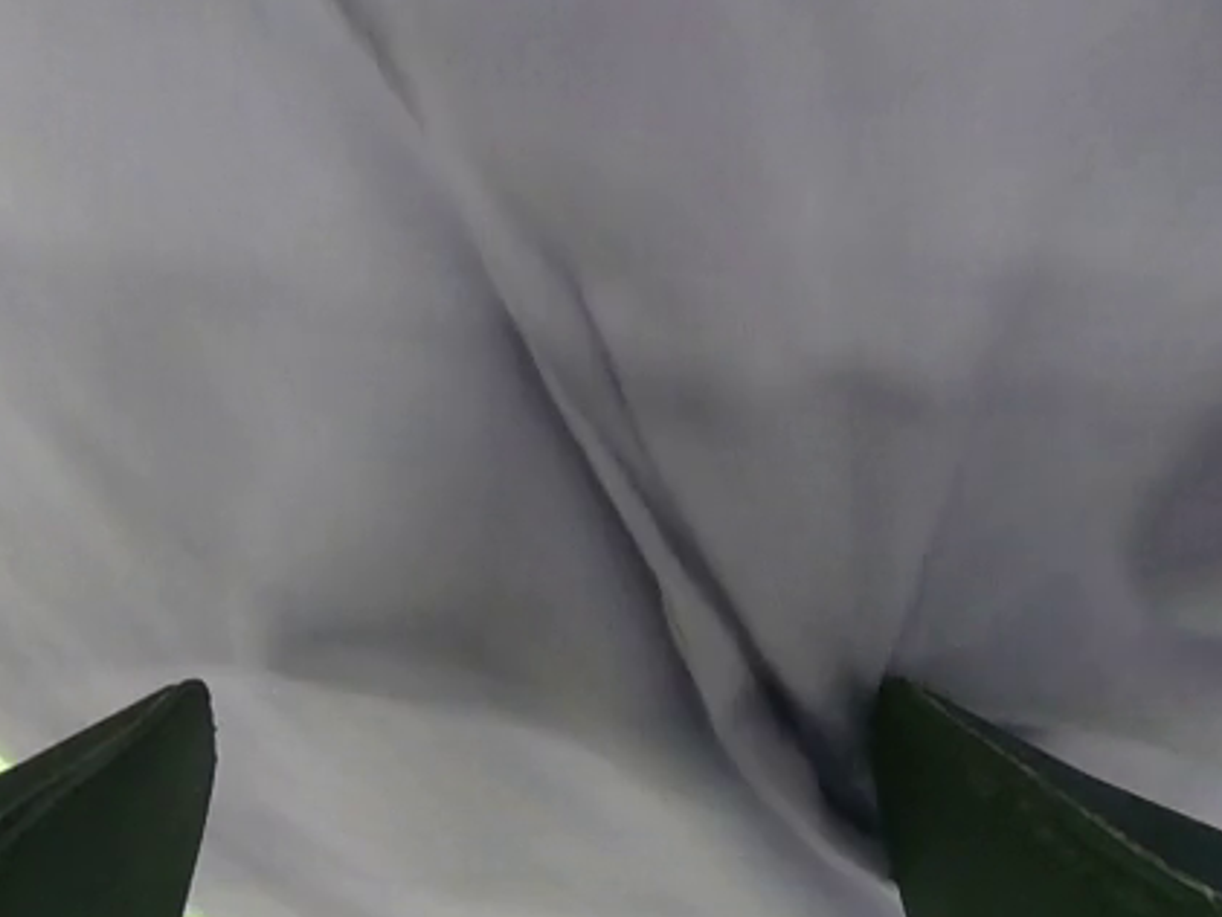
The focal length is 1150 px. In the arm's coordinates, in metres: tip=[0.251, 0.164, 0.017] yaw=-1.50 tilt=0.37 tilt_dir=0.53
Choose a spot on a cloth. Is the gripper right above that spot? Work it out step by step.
Cloth: at (506, 314)
Spot straight below the gripper: (551, 674)
Offset right in the image ≈ -0.005 m
Offset up in the image ≈ 0.049 m
Image right, in the arm's axes = (cos(yaw), sin(yaw)) = (cos(-1.50), sin(-1.50)) = (0.071, -0.997)
Image up, in the arm's axes = (-sin(yaw), cos(yaw)) = (0.997, 0.071)
Move = offset right × image right + offset up × image up = -0.005 × (0.071, -0.997) + 0.049 × (0.997, 0.071) = (0.048, 0.008) m
Goal = tip + move = (0.251, 0.164) + (0.048, 0.008) = (0.299, 0.172) m
Length of the move = √(0.048² + 0.008²) = 0.049 m
Lined up (within 0.02 m)? 0.049 ≥ 0.02, so no
